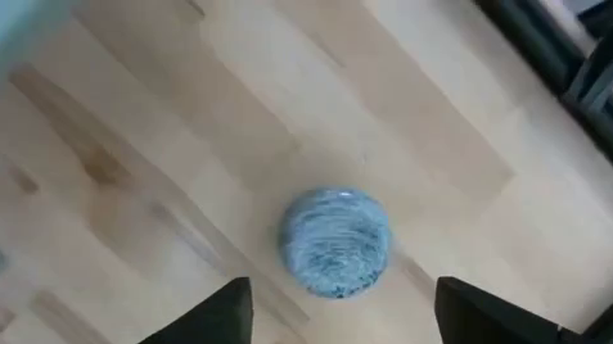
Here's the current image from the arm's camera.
Teleop here, how wide is the squat blue-grey holder at x=336, y=241 so I can set the jaws?
[a] 30.8 cm
[b] 3.0 cm
[c] 6.5 cm
[d] 14.2 cm
Answer: [c] 6.5 cm
Estimate depth: the squat blue-grey holder at x=336, y=241.
[a] 75.9 cm
[b] 23.7 cm
[c] 34.9 cm
[d] 51.5 cm
Answer: [b] 23.7 cm
